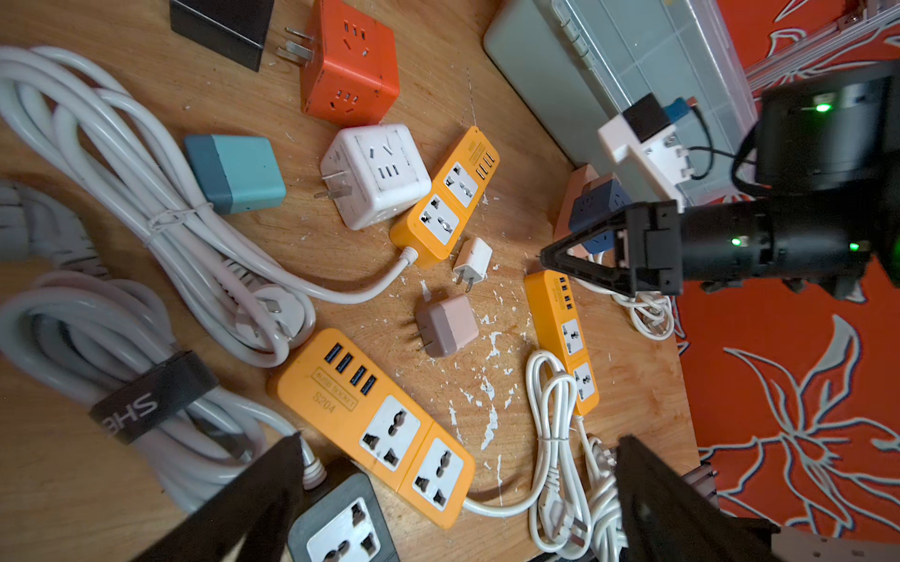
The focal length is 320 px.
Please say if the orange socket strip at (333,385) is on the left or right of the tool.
Left
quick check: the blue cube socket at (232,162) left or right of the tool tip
Left
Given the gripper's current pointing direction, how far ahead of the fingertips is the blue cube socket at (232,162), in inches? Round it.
5 inches
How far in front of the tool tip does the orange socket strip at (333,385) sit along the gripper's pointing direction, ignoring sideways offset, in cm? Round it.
8 centimetres
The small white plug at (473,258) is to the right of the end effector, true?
Yes
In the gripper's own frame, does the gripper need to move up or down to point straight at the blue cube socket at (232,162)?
Up
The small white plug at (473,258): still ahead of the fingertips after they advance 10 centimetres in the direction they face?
Yes
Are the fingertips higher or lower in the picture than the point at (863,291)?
Lower
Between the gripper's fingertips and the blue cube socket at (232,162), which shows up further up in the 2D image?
The blue cube socket at (232,162)
